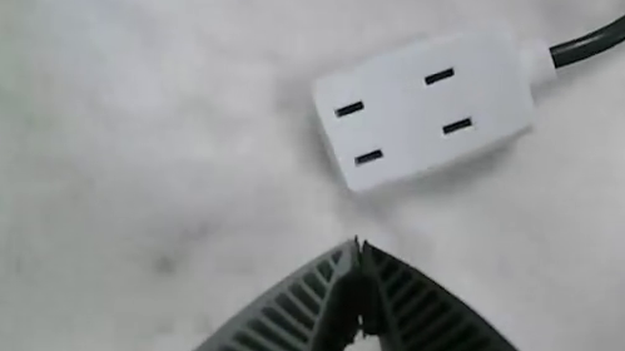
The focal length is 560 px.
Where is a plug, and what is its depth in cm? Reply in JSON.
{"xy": [428, 104], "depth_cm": 14.7}
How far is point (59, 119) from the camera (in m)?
0.15
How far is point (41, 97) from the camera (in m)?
0.15
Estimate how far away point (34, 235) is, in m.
0.17
